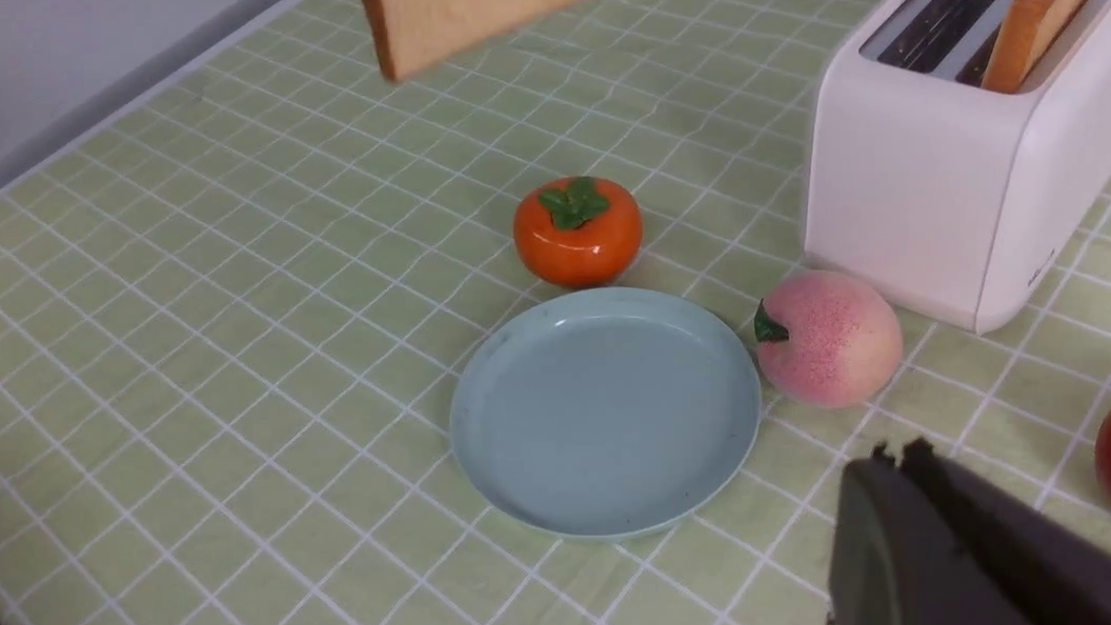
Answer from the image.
**the persimmon, width
Give it in millimetres.**
87

**Please work out how wide the plate is. Give it in millimetres.**
187

